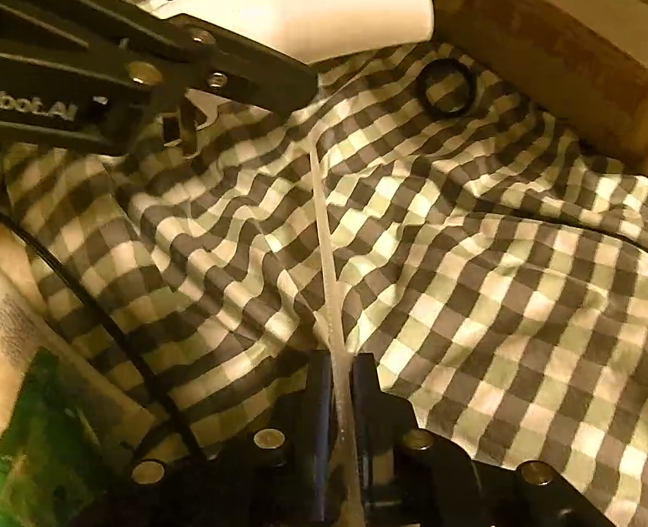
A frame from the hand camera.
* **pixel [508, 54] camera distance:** 17.1 cm
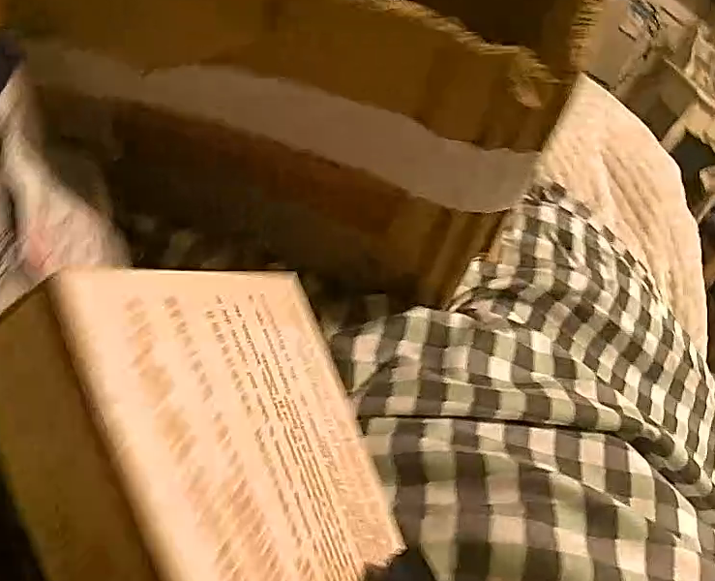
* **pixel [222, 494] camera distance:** 8.5 cm
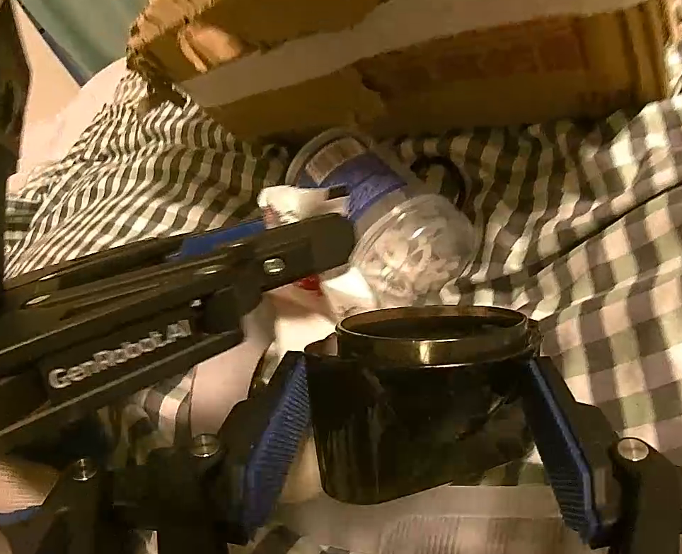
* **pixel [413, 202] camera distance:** 18.4 cm
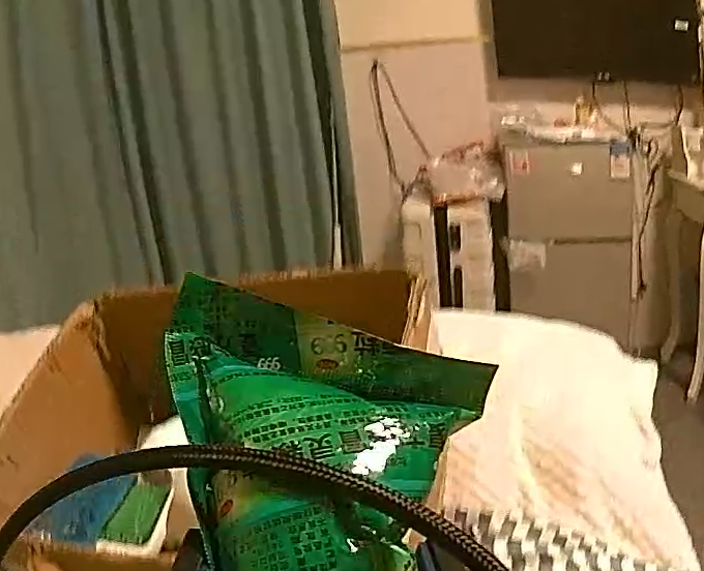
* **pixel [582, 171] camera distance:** 173.1 cm
